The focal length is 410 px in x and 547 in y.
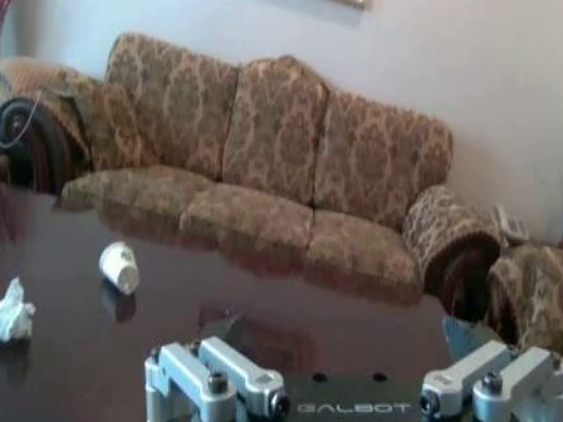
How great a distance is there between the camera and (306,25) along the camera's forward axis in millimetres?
2594

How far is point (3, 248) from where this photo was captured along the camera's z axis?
44.40 inches

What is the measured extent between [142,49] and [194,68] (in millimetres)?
310

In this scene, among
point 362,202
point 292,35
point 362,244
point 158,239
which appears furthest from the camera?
point 292,35

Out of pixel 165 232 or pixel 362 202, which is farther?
pixel 362 202

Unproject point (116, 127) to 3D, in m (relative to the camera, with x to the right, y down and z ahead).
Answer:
(-0.826, -0.319, 2.128)

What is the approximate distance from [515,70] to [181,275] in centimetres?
233.7

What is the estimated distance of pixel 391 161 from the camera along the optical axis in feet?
7.58

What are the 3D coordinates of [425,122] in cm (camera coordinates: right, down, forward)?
(84.0, -39.0, 230.1)

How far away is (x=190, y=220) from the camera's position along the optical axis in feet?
6.02

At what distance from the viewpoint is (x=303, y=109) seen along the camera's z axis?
239.3 cm

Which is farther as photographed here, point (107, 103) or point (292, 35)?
point (292, 35)

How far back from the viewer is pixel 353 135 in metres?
2.33

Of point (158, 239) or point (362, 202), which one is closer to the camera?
point (158, 239)

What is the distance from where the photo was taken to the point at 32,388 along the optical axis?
737 millimetres

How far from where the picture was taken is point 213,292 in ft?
3.77

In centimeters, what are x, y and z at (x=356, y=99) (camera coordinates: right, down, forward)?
(44.7, -49.8, 237.8)

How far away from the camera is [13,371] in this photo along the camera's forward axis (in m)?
0.76

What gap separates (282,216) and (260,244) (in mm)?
254

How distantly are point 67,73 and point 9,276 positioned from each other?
5.667 ft

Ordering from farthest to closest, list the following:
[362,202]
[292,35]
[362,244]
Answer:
[292,35], [362,202], [362,244]

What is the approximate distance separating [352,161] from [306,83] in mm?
449

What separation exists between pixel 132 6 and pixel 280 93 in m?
1.12
